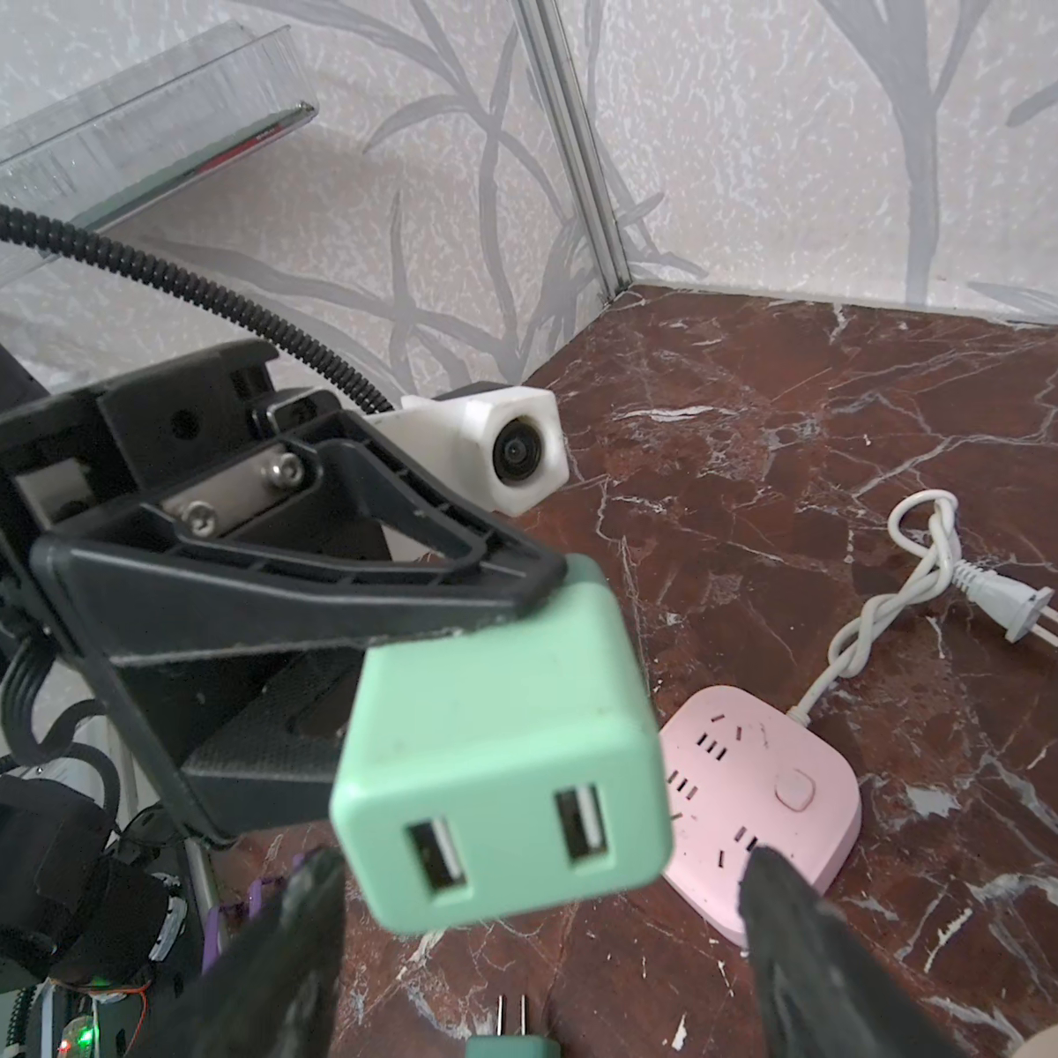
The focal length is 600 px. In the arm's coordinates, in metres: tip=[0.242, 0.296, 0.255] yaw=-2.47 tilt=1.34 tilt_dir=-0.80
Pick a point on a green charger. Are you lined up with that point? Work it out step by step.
Green charger: pixel (501, 802)
Going straight down, the gripper lands at: (529, 874)
Gap right in the picture ≈ 0.010 m, after correcting for the viewing angle (in raw pixels, the point is left of the landing spot)
Gap up in the picture ≈ -0.005 m, after correcting for the viewing angle (in raw pixels, the point is above the landing spot)
Picture right, in the arm's axes = (cos(yaw), sin(yaw)) = (cos(-2.47), sin(-2.47)) = (-0.783, -0.622)
Picture up, in the arm's axes = (-sin(yaw), cos(yaw)) = (0.622, -0.783)
Move = gap right · picture right + gap up · picture up = 0.010 · (-0.783, -0.622) + (-0.005) · (0.622, -0.783) = (-0.011, -0.002) m
Goal = tip + move = (0.242, 0.296) + (-0.011, -0.002) = (0.231, 0.294) m
Length of the move = √((-0.011)² + (-0.002)²) = 0.011 m
Lined up (within 0.02 m)? 0.011 < 0.02, so yes
